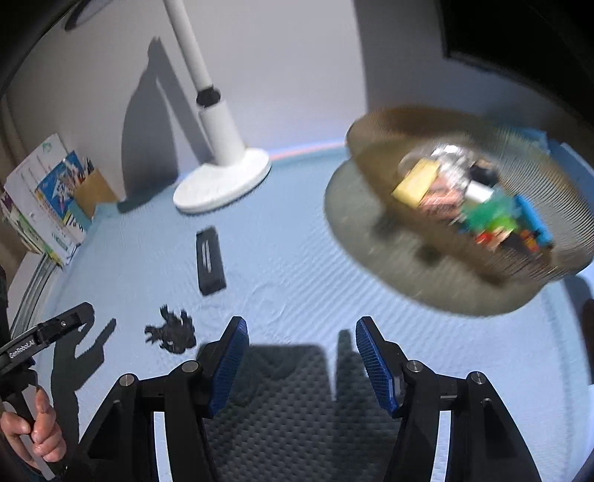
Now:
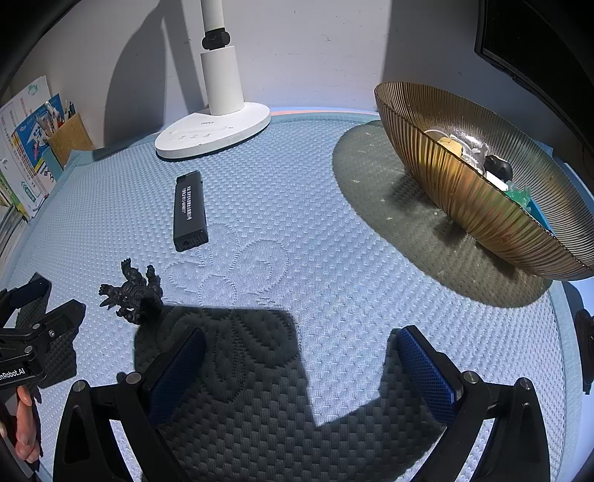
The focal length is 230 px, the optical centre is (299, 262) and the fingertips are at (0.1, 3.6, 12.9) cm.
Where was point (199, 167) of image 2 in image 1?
[214, 220]
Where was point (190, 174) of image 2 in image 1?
[207, 229]
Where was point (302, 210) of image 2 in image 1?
[299, 253]
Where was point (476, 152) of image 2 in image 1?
[462, 162]
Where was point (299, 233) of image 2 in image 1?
[296, 274]
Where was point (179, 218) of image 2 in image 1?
[202, 269]
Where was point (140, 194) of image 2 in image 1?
[166, 246]
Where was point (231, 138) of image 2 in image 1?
[237, 191]
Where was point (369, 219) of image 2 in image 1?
[355, 253]
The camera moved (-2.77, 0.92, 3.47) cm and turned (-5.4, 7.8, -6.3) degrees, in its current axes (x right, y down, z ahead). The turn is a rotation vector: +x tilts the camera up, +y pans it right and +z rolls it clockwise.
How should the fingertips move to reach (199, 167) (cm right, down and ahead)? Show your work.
Match in image 1: (214, 220)
Lens distortion: too large to triangulate
Estimated depth ≈ 20.1 cm
Right of the camera ≈ -10.0 cm
Down from the camera ≈ -9.6 cm
Offset = (right, down, depth) - fingertips = (-10.0, -9.6, 20.1) - (0.1, 3.6, 12.9) = (-10.1, -13.2, 7.2) cm
Is that point where the fingertips would close? no
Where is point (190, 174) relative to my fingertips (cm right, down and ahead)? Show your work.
Match in image 1: (207, 229)
Lens distortion: too large to triangulate
Estimated depth ≈ 17.7 cm
Right of the camera ≈ -9.7 cm
Down from the camera ≈ -7.8 cm
Offset = (right, down, depth) - fingertips = (-9.7, -7.8, 17.7) - (0.1, 3.6, 12.9) = (-9.8, -11.4, 4.8) cm
Is that point where the fingertips would close? no
